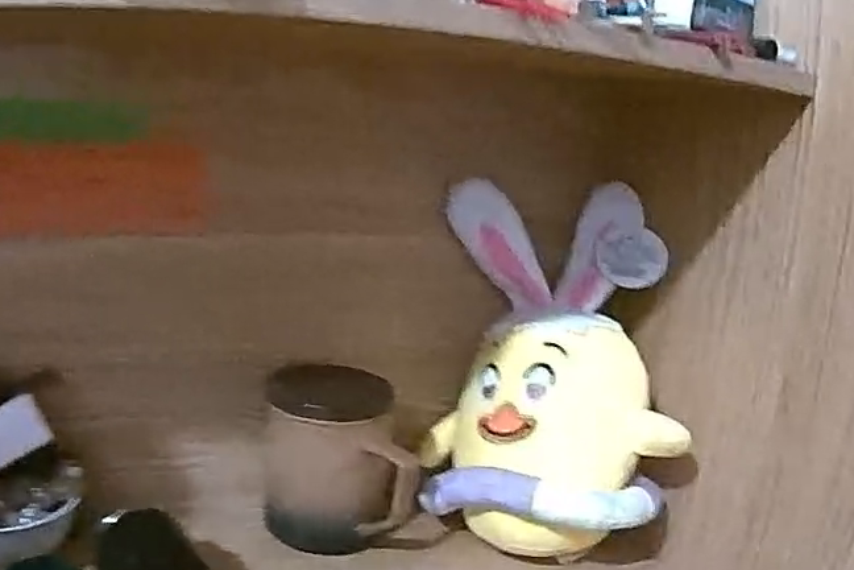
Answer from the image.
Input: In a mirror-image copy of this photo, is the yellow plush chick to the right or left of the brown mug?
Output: Left.
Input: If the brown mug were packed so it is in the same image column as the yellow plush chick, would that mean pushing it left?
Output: No.
